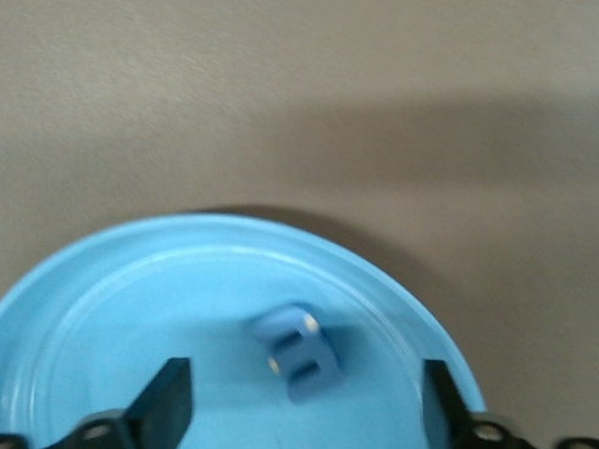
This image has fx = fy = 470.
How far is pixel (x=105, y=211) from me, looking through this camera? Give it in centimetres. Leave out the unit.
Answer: 18.8
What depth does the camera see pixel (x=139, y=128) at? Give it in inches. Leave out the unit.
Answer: 7.0
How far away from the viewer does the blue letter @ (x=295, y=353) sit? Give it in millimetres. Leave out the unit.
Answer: 180
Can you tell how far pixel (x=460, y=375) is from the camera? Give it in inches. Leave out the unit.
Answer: 6.3
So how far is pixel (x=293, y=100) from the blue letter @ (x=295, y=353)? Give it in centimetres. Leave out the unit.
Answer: 9.4
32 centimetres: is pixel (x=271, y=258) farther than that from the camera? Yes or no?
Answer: No
